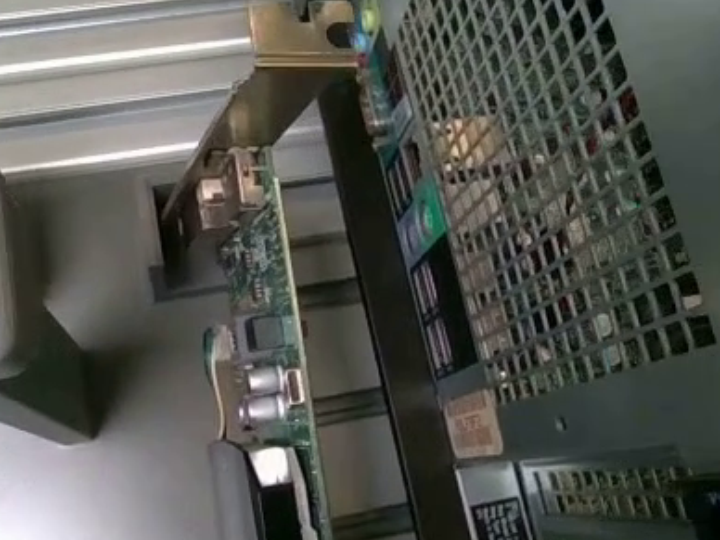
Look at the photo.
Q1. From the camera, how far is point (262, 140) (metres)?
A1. Along the camera's viewing axis, point (262, 140) is 0.157 m out.

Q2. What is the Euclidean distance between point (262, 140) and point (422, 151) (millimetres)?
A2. The actual distance between point (262, 140) and point (422, 151) is close to 73 mm.

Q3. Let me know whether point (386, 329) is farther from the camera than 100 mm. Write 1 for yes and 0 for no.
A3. 1

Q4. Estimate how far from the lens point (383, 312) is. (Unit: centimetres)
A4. From where the picture was taken, point (383, 312) is about 24.2 cm away.

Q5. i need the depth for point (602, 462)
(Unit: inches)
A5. The distance from the camera to point (602, 462) is 6.2 in.

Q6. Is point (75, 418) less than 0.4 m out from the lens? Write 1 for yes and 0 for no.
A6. 1

